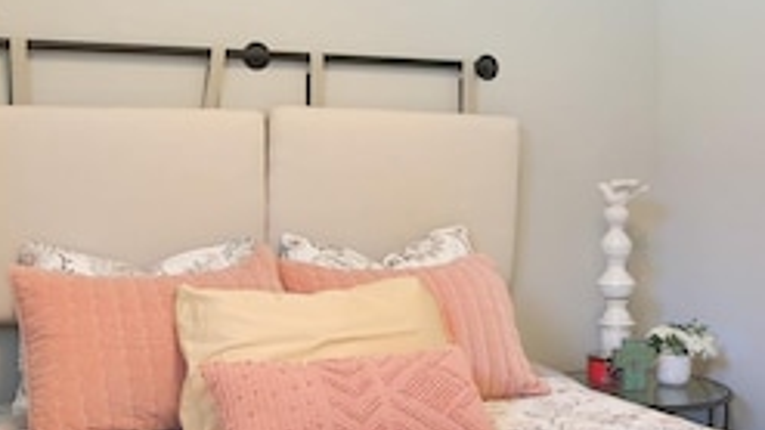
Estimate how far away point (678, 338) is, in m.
2.78
